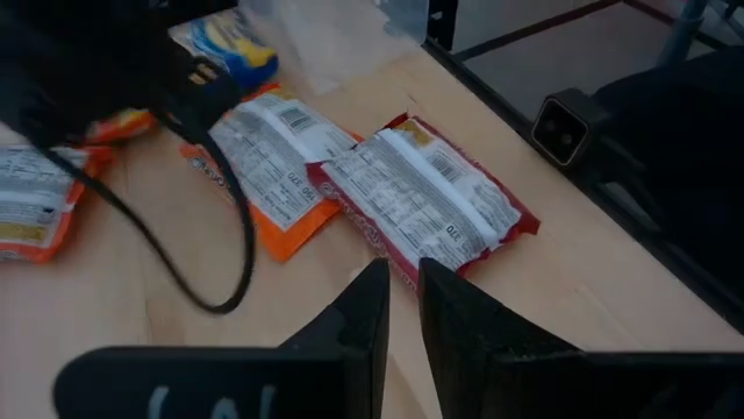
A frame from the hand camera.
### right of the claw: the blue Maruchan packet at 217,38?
nope

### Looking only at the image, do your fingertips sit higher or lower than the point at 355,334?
In the image, the fingertips appear higher than the point at 355,334.

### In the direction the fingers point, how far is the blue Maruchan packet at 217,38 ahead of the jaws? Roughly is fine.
0.35 m along the approach axis.

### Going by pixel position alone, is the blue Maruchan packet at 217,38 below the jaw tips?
Nope.

